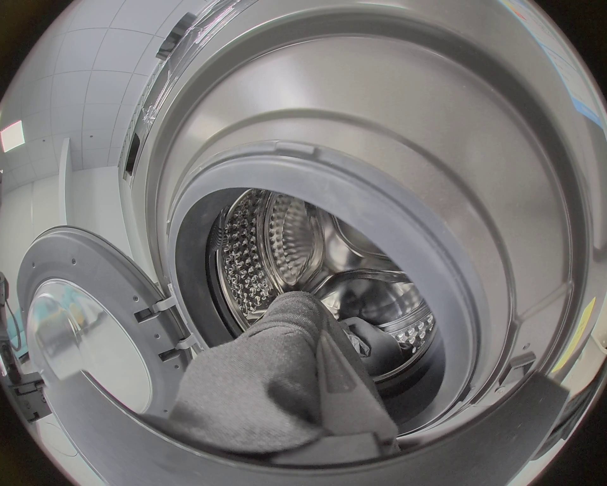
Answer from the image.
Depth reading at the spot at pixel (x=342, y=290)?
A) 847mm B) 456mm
B

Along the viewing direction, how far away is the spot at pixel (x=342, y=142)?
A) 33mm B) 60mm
B

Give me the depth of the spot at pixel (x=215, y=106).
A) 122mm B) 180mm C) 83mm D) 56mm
C

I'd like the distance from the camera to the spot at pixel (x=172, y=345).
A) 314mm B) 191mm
B

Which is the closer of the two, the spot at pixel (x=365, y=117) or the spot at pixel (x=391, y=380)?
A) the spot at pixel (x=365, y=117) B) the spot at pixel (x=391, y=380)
A

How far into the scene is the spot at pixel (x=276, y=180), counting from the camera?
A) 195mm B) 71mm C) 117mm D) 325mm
B

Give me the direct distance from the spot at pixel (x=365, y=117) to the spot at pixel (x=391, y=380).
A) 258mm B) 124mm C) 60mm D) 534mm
A

